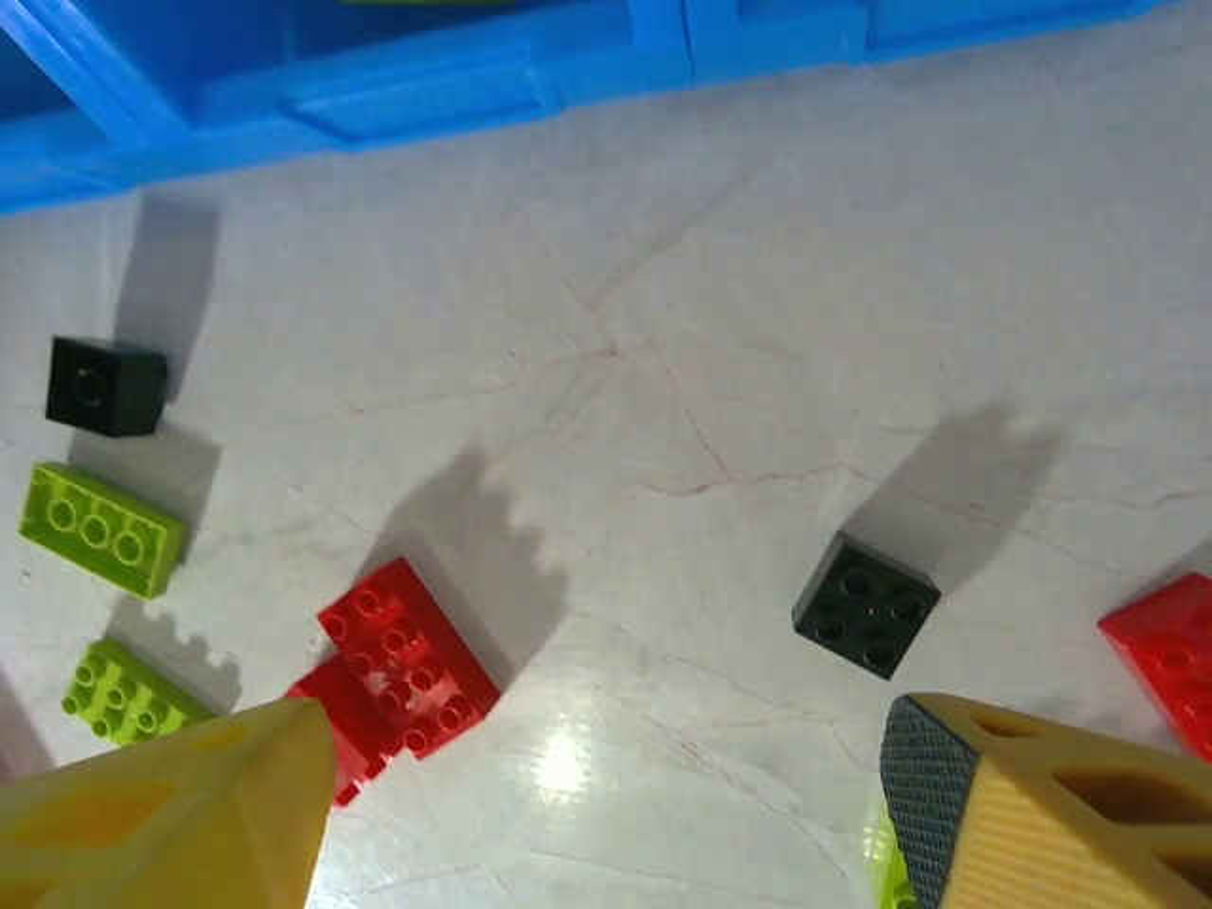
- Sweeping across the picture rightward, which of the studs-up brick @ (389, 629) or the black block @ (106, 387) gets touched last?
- the studs-up brick
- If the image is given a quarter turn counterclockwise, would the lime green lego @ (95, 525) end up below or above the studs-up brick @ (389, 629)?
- below
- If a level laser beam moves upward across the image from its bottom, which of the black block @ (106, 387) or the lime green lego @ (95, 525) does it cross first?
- the lime green lego
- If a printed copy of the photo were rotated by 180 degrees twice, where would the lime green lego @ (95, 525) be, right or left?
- left
